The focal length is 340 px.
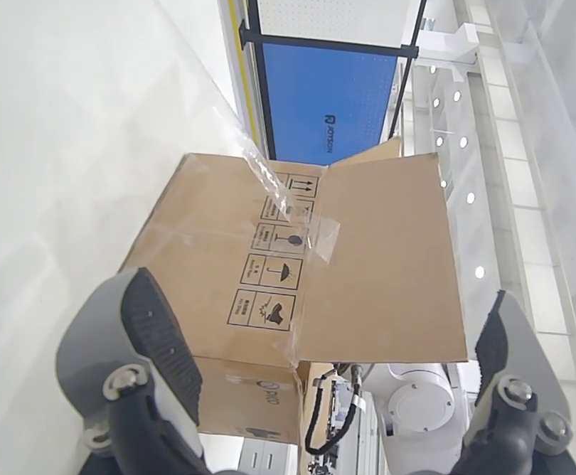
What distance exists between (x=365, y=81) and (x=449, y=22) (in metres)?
8.018

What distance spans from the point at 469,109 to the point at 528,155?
1872mm

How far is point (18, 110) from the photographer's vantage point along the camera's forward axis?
198 mm

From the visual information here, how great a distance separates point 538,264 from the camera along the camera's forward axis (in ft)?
20.856

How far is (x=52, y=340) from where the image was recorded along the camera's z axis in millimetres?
229

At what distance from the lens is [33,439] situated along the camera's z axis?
21.3 cm

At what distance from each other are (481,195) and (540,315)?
9.888 ft

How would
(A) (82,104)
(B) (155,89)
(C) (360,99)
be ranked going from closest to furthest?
(A) (82,104)
(B) (155,89)
(C) (360,99)

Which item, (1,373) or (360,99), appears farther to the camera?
(360,99)

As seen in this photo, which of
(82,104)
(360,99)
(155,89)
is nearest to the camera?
(82,104)

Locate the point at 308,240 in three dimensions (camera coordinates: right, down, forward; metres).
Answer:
(0.019, 0.003, 0.304)

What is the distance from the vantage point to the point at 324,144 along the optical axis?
306.1 cm

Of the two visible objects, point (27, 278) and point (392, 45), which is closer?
point (27, 278)

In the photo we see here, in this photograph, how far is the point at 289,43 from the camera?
2385mm

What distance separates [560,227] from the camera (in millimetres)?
6455

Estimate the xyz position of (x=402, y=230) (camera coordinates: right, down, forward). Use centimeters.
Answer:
(10.0, -0.7, 29.1)

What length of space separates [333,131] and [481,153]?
259.39 inches

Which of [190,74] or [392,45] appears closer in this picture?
[190,74]

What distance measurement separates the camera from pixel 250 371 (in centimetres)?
25.1

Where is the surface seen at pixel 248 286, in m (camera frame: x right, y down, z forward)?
(-0.032, 0.041, 0.280)

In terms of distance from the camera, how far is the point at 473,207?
7.663 metres

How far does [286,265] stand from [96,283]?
5.78 inches

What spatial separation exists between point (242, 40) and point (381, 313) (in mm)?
2523
